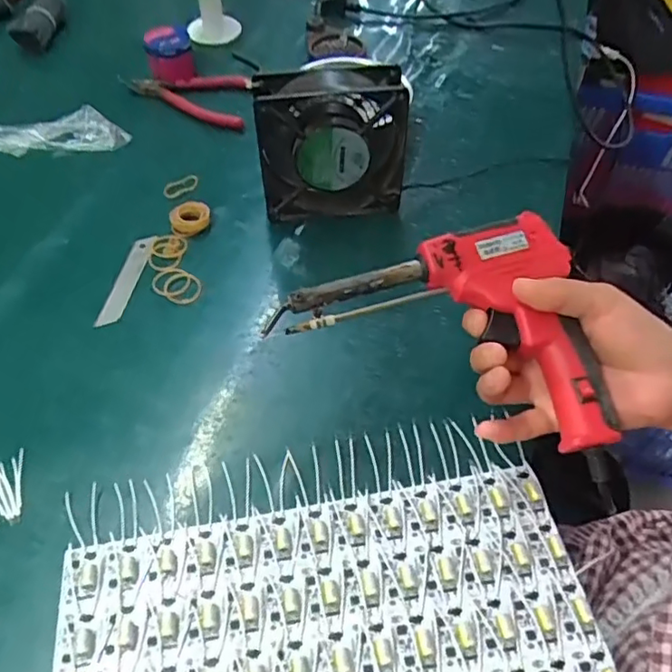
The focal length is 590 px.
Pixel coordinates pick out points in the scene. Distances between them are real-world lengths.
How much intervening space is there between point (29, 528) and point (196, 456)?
0.107m

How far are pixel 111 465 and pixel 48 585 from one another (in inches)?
3.09

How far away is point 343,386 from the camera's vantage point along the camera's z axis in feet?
1.400

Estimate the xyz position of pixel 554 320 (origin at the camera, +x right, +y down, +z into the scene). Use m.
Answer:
(0.129, -0.009, 0.349)

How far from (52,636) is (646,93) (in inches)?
49.61

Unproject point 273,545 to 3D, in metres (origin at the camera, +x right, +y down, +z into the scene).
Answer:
(-0.037, 0.125, 0.354)

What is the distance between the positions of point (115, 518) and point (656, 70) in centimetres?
114.9

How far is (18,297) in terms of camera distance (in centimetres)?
47.1

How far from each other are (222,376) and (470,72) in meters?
0.474

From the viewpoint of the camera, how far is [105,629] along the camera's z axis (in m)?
0.326

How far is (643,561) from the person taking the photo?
44.2cm

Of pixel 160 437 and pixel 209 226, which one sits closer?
pixel 160 437

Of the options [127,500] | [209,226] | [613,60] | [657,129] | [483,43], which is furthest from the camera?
[657,129]

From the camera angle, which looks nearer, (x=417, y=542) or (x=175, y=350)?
(x=417, y=542)

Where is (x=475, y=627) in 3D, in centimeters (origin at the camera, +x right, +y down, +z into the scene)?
(7.7, 15.9, 32.4)

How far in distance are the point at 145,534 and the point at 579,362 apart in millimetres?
278

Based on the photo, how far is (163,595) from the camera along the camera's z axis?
0.337 metres

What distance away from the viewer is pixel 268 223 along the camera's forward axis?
1.760ft

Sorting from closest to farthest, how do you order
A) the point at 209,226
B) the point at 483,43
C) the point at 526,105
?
the point at 209,226 < the point at 526,105 < the point at 483,43

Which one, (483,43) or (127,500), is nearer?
(127,500)

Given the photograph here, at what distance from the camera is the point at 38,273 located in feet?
1.588

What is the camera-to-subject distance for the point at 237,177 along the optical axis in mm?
572

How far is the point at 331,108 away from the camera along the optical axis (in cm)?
47.3
